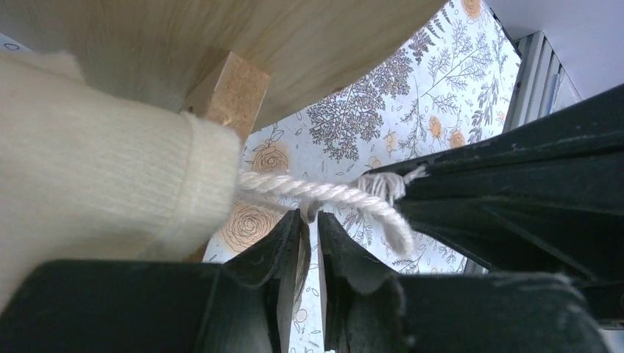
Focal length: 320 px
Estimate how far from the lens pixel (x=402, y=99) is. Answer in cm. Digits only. 29.5
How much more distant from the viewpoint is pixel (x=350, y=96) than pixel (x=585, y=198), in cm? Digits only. 18.5
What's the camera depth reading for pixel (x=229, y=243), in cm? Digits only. 20.0
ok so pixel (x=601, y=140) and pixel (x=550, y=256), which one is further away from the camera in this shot pixel (x=550, y=256)
